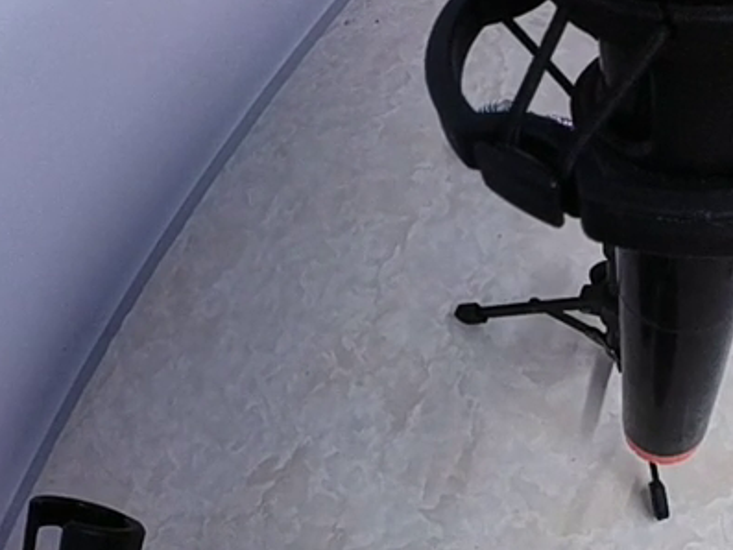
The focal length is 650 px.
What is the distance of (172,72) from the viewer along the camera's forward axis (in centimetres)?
57.7

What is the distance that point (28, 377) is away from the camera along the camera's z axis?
0.504 m

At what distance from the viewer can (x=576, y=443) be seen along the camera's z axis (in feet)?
1.221

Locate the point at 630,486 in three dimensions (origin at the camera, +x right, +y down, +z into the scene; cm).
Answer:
(15.4, 12.4, 34.6)

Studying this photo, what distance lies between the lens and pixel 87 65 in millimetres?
495

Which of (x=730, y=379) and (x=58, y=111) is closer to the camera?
(x=730, y=379)

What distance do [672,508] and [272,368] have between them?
11.43 inches

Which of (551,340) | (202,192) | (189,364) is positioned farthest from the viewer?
(202,192)

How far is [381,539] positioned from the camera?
37.8 cm

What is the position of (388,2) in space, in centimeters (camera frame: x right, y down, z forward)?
(2.1, -30.6, 69.1)

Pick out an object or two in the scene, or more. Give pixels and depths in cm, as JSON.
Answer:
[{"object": "microphone", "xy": [682, 334], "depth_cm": 15.7}]

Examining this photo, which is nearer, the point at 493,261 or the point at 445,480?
the point at 445,480

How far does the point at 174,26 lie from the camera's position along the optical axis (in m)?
0.562

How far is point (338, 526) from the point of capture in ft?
1.283

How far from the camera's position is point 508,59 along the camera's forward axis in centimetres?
57.9

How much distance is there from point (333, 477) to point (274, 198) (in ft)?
0.854

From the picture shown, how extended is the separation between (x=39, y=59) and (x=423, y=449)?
410 millimetres

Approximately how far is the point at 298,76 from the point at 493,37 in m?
0.204
